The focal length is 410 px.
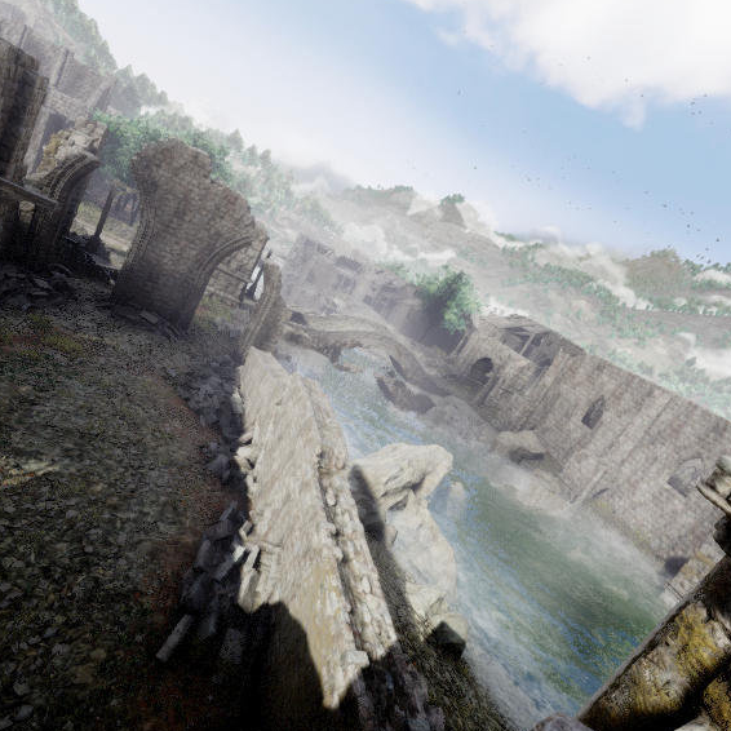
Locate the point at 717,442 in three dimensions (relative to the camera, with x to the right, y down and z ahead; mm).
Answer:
(23268, 5055, 27544)

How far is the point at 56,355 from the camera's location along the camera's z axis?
12100mm

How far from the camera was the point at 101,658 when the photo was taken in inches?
225

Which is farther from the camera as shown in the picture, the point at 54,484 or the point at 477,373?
the point at 477,373

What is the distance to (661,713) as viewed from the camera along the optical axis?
2.25 m

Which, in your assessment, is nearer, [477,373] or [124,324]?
[124,324]

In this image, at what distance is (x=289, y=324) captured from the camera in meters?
34.5

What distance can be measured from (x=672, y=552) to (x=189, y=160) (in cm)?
3597

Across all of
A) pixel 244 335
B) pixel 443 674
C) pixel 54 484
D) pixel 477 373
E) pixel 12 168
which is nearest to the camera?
pixel 54 484

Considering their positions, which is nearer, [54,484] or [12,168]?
[54,484]

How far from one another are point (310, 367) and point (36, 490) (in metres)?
24.5

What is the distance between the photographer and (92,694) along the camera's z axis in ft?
17.4

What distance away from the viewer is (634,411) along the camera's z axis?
1289 inches

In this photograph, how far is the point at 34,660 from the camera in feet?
17.5

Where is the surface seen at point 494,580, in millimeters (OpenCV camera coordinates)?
(5905, 9866, 19281)

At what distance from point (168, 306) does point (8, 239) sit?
5964 mm

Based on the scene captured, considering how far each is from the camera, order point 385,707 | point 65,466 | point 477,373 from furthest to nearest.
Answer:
point 477,373 → point 65,466 → point 385,707

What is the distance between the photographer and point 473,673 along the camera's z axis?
11.2 meters

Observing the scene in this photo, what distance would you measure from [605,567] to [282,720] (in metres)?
25.5

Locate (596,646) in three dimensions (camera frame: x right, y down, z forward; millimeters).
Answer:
(10064, 12246, 18403)

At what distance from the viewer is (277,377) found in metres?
14.3

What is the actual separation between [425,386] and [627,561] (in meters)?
21.5

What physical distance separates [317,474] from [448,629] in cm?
694
